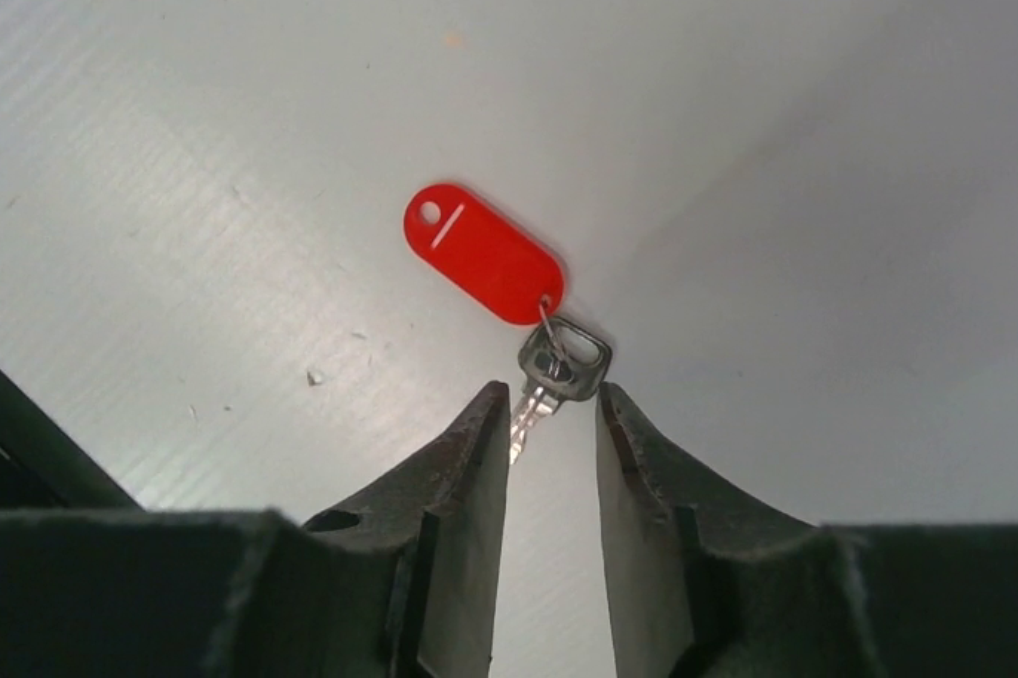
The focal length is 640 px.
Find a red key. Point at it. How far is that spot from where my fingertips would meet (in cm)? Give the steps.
Where the fingertips would meet: pixel (551, 396), depth ≈ 14.9 cm
Red key: pixel (459, 233), depth ≈ 17.4 cm
Ahead = object depth - fingertip depth = 17.4 - 14.9 = 2.5 cm
Right of the fingertips ≈ -2.5 cm
Down from the fingertips ≈ -4.1 cm
Distance = √(ahead² + right² + down²) = √(2.5² + (-2.5)² + (-4.1)²) = 5.4 cm
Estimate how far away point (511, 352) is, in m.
0.182
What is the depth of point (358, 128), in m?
0.171
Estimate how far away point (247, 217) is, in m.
0.176
